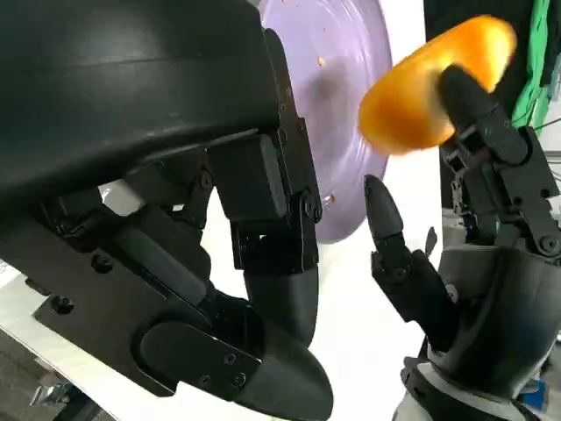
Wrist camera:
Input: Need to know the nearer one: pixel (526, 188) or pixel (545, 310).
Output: Pixel (545, 310) is nearer the lens.
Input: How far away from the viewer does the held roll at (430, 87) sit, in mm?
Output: Around 178 mm.
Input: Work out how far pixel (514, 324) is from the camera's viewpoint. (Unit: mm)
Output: The camera is 137 mm from pixel (514, 324).
